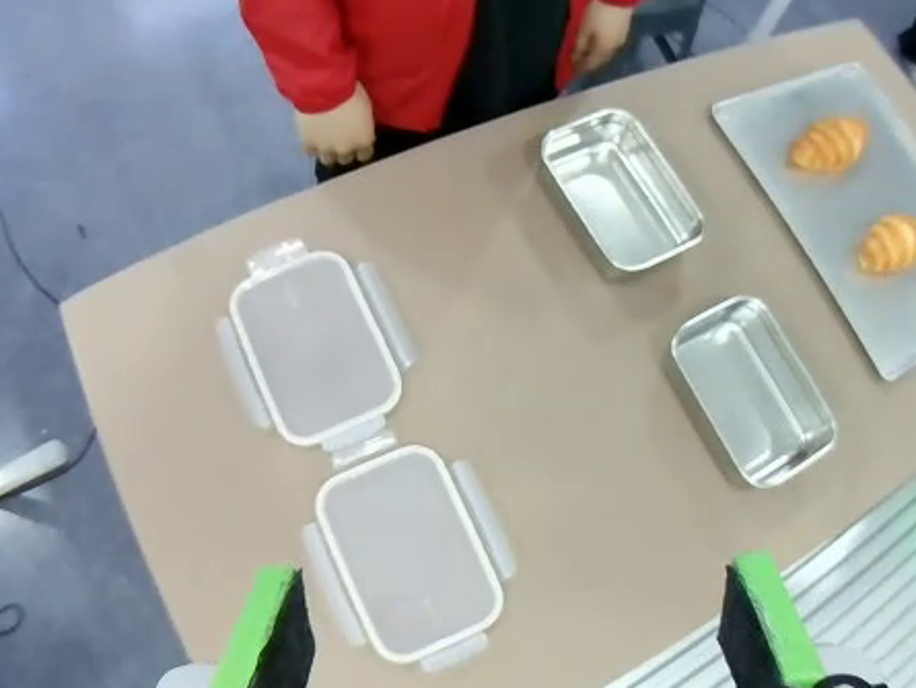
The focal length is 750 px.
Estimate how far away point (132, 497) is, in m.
0.654
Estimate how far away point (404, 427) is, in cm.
71.7
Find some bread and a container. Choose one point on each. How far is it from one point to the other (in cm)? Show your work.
Bread: at (834, 143), depth: about 86.7 cm
Container: at (620, 194), depth: about 83.4 cm
Offset in the image plane: about 30.1 cm
Depth offset = 86.7 - 83.4 = 3.3 cm
Straight-line distance = sqrt(offset in the image plane^2 + depth offset^2) = sqrt(30.1^2 + 3.3^2) = 30.3 cm
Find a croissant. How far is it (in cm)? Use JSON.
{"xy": [898, 242], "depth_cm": 83.2}
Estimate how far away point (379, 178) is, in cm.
79.1
